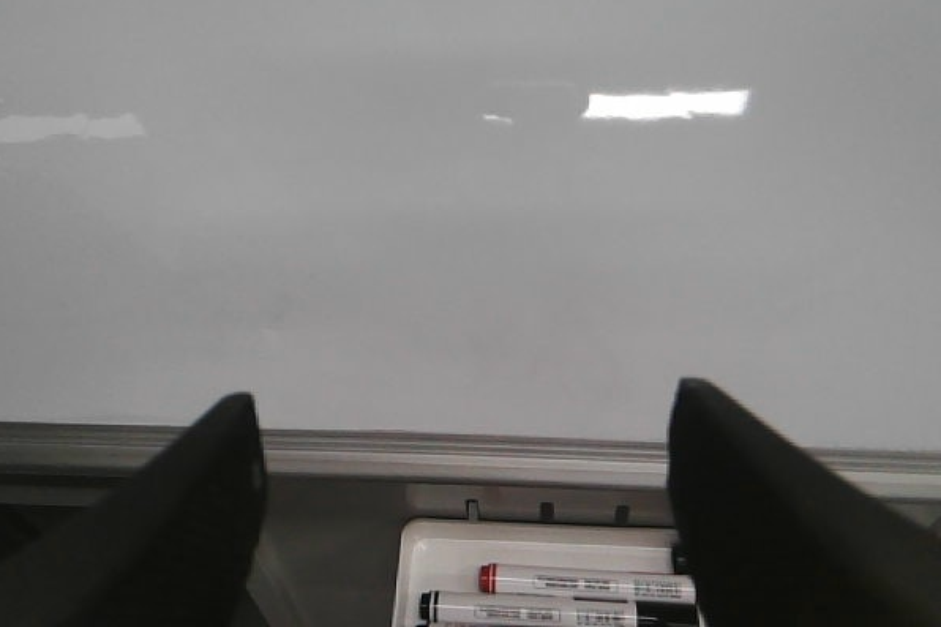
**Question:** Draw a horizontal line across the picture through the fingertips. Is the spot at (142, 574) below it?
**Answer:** Yes.

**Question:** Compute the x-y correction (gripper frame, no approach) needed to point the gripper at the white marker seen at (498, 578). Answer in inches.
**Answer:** To center the white marker seen at (498, 578) on the tool axis, the gripper moves 0.7 in right and 9.8 in down.

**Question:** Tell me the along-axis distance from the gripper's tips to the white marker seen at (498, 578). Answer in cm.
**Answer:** Along the gripper's pointing direction, the white marker seen at (498, 578) lies ahead of the fingertips by 22.5 cm.

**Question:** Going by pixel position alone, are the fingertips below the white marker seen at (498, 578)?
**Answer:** No.

